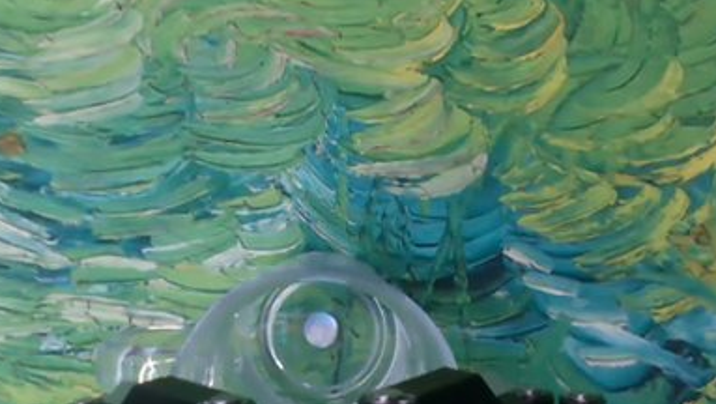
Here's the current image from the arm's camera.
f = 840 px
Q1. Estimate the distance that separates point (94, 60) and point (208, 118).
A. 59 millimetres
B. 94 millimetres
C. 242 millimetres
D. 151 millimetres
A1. A.

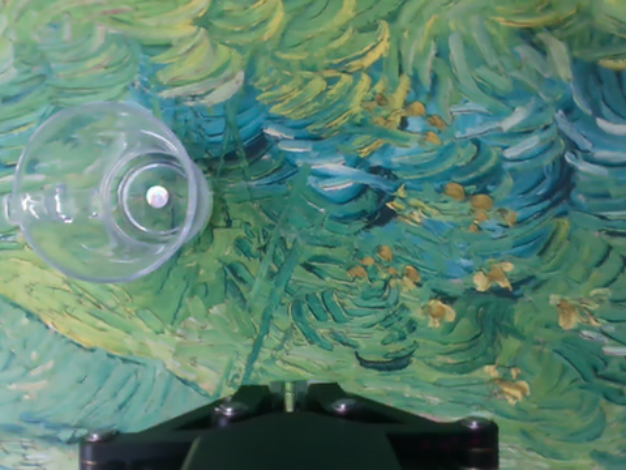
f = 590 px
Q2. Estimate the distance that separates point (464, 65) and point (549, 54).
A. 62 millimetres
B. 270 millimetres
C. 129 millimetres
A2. A.

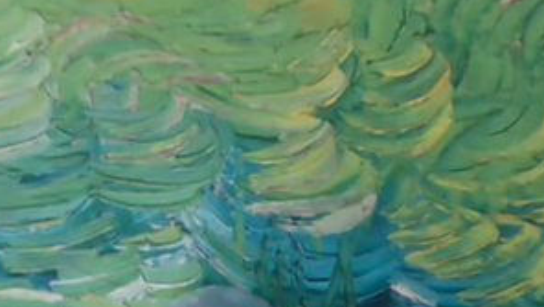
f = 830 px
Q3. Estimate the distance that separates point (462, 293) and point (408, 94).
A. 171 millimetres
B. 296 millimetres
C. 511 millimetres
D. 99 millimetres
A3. D.

